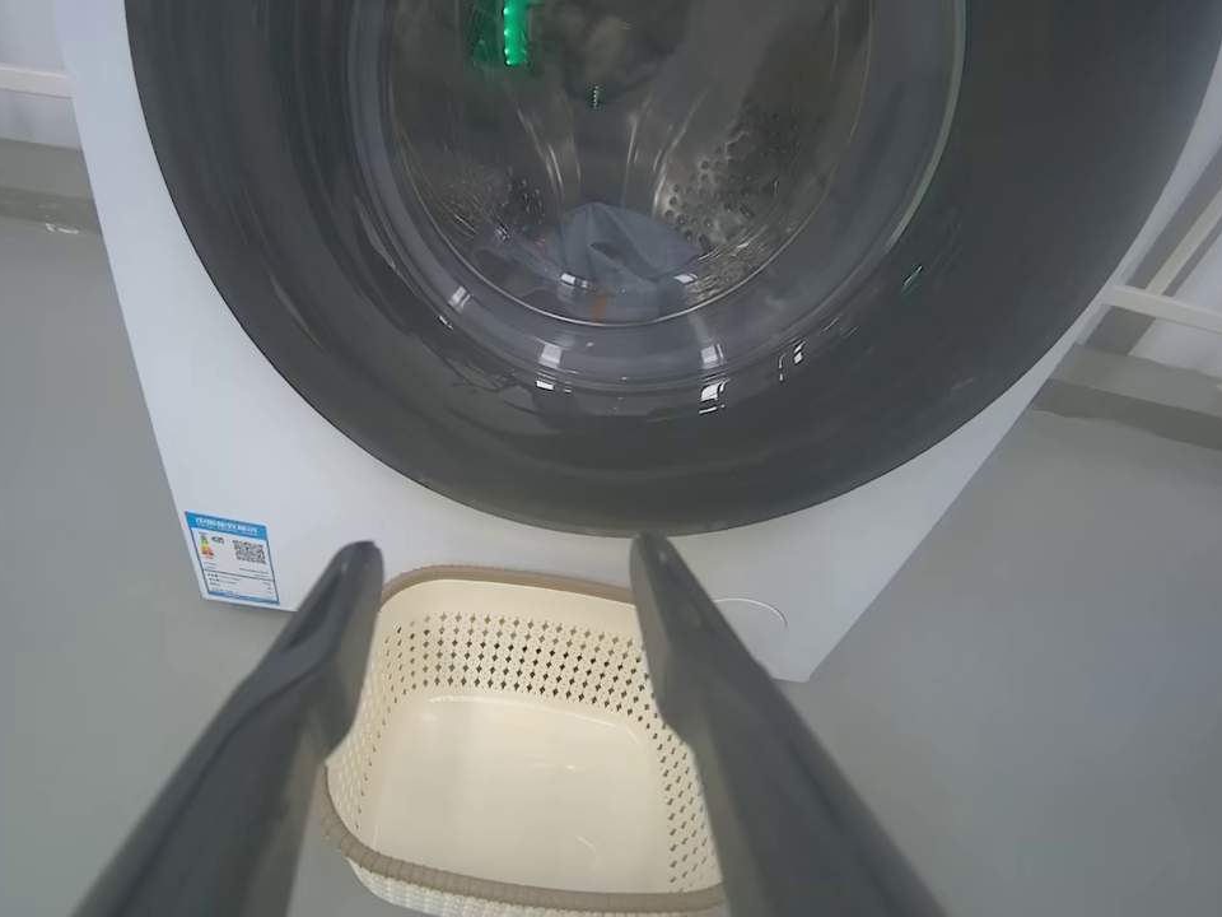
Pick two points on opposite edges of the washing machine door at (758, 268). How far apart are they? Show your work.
Real size: about 45.6 cm
Edge pixels: (205, 268), (1111, 268)
Size in pixels = 1111 - 205 = 906 px
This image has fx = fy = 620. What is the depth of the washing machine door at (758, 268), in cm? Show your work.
Depth = focal length * real size / size in pixels = 620 * 45.6 / 906 = 31.2 cm
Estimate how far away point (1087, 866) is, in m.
0.497
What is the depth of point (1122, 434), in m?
1.171
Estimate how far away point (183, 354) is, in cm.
39.7
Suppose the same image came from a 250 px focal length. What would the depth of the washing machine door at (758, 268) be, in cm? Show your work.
Depth = focal length * real size / size in pixels = 250 * 45.6 / 906 = 12.6 cm
